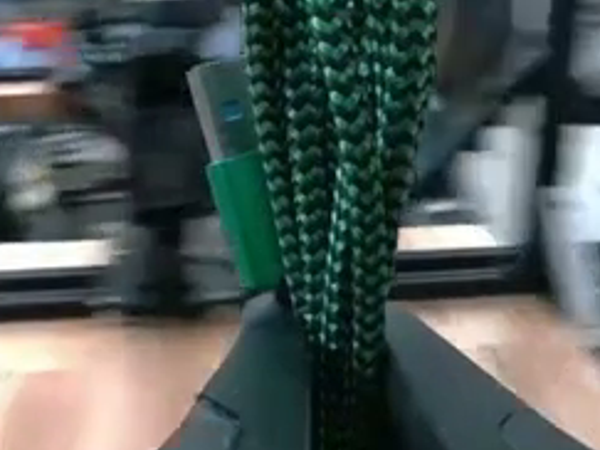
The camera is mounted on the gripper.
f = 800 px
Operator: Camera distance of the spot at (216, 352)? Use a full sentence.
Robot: The spot at (216, 352) lies at roughly 70.7 cm from the camera.
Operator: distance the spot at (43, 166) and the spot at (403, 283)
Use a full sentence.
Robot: The Euclidean distance from the spot at (43, 166) to the spot at (403, 283) measures 218.5 cm.
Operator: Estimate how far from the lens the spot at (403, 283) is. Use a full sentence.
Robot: The range from the camera to the spot at (403, 283) is 79.9 cm.
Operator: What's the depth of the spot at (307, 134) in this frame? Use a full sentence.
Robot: The spot at (307, 134) is at a depth of 9.6 cm.
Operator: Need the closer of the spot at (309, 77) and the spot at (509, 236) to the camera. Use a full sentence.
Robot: Between the spot at (309, 77) and the spot at (509, 236), the one that comes first in depth is the spot at (309, 77).
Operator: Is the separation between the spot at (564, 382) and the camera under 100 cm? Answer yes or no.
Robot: yes
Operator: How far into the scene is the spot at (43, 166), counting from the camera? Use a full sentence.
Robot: From the lens, the spot at (43, 166) is about 273.1 cm away.
